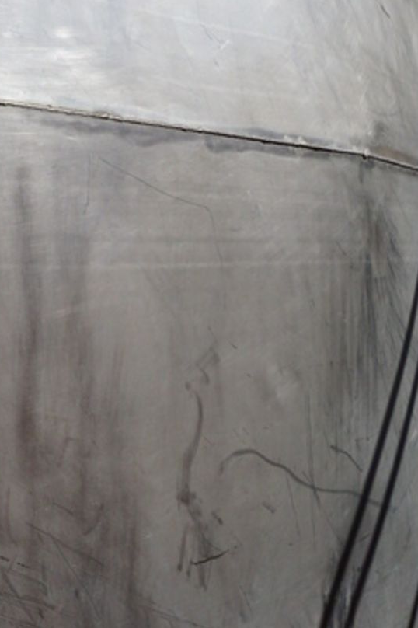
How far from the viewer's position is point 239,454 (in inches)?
54.3

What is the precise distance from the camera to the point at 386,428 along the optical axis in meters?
1.74

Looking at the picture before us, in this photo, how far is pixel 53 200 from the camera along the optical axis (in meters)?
1.11

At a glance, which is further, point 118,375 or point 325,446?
point 325,446

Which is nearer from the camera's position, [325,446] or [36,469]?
[36,469]

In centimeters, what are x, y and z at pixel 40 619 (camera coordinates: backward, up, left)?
(-110, -31, 17)

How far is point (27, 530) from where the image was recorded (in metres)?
1.09

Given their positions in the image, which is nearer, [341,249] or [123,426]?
[123,426]

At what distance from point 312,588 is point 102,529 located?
47cm

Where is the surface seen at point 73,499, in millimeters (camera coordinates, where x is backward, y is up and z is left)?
(-1136, -195, 144)

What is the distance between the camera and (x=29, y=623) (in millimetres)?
1088

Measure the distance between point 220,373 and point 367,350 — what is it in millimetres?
413

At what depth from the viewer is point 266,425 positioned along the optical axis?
143 centimetres

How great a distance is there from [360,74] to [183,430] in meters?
0.72

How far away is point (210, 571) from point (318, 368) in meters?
0.35

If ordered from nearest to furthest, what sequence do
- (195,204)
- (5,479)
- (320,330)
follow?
(5,479) → (195,204) → (320,330)

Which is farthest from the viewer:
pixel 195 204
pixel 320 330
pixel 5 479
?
pixel 320 330

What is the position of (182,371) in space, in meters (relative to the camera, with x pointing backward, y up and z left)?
(-1.28, -0.07, 0.03)

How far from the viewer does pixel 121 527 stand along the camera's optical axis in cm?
119

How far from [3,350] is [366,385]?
77 cm

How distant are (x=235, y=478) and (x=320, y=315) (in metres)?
0.30

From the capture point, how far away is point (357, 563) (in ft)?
5.39

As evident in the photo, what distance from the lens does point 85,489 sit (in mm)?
1148
